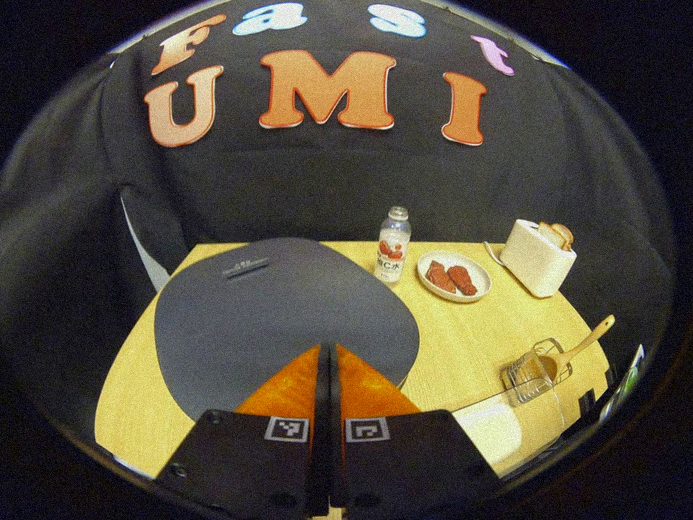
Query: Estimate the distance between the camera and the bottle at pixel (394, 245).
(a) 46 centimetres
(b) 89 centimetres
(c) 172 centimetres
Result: a
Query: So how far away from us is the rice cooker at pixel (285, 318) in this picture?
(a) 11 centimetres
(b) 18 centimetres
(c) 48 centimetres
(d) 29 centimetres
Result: b
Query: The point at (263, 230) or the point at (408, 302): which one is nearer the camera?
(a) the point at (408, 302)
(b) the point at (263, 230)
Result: a
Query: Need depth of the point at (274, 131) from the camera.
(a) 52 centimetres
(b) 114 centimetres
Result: a
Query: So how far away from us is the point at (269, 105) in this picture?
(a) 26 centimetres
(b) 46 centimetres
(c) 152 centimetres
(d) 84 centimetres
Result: b
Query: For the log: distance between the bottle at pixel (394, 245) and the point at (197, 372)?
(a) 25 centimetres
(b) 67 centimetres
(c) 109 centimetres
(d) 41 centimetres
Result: d
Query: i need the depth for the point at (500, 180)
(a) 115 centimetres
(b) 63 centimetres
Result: b
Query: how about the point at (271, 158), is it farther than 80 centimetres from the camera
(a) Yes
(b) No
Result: b
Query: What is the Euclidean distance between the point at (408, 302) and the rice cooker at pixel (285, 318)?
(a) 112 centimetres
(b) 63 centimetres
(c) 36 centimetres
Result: c
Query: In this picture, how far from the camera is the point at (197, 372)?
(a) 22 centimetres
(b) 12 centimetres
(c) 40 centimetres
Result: b
